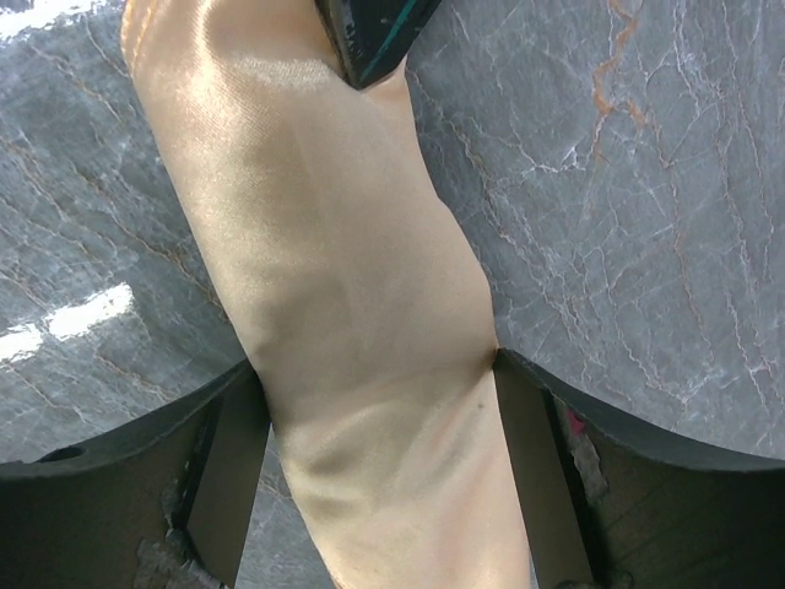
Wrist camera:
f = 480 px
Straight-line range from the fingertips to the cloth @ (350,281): 3.8cm.
